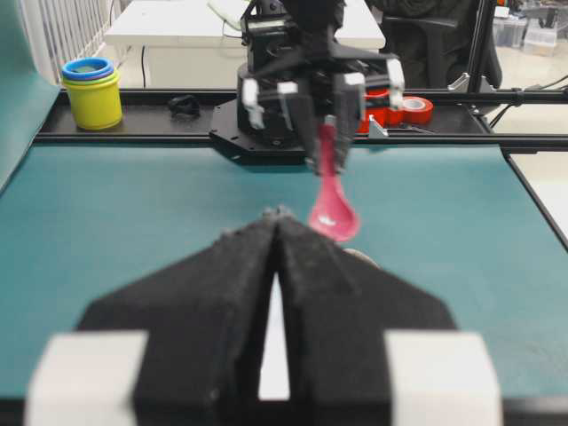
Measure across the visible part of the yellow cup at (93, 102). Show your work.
Real size ~ 6.9 cm
Endpoints: (71, 106), (120, 98)
Apparent size = sqrt((120 - 71)**2 + (106 - 98)**2) = 50 px
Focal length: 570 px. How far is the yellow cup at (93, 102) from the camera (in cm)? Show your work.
Distance from the camera = focal length * real size / apparent size = 570 * 6.9 / 50 = 78.7 cm
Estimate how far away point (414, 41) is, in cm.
183.9
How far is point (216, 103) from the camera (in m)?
0.893
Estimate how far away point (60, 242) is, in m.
0.590
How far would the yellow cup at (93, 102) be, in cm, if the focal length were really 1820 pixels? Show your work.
Distance from the camera = focal length * real size / apparent size = 1820 * 6.9 / 50 = 251.2 cm
